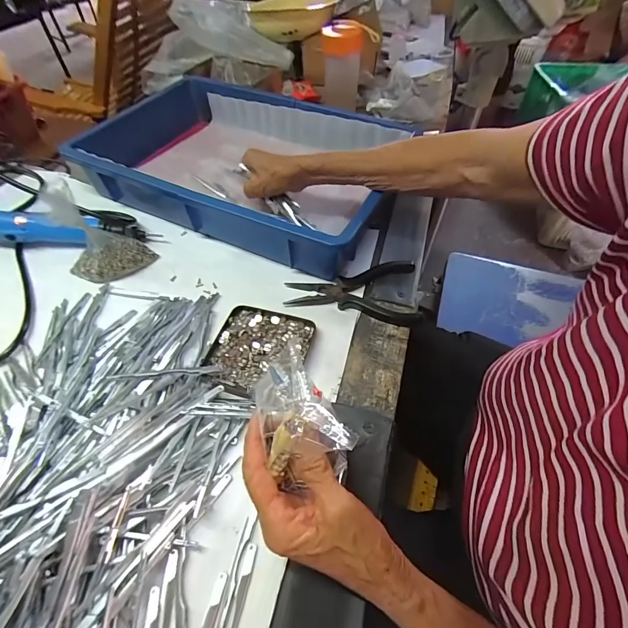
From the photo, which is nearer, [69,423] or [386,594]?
[386,594]

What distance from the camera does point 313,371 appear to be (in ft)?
1.168

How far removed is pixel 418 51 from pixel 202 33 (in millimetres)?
548

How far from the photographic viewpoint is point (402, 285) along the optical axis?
1.403ft

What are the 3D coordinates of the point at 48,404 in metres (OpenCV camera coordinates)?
(-0.234, 0.079, 0.315)

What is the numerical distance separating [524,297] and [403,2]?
0.995 meters

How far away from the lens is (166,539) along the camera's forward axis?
0.256m

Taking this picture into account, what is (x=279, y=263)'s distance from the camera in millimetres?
461

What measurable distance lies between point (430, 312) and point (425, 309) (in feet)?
0.066

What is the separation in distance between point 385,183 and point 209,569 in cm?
40.0

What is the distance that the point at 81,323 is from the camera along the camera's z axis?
0.395 metres

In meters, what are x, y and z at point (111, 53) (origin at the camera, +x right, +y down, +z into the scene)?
(-0.677, -0.870, 1.196)

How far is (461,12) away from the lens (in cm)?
58.1

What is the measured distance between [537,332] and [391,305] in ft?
2.835

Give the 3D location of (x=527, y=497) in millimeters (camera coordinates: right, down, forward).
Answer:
(151, 130, 254)

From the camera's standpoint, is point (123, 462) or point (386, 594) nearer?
point (386, 594)

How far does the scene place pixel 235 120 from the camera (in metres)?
0.684

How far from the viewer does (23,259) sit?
18.70 inches

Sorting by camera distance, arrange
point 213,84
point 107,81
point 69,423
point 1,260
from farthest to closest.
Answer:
point 107,81
point 213,84
point 1,260
point 69,423

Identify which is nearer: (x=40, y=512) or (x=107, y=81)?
(x=40, y=512)

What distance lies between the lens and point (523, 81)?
2.059 m

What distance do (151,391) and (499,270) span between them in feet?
3.948

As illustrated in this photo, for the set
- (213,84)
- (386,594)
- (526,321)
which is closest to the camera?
(386,594)
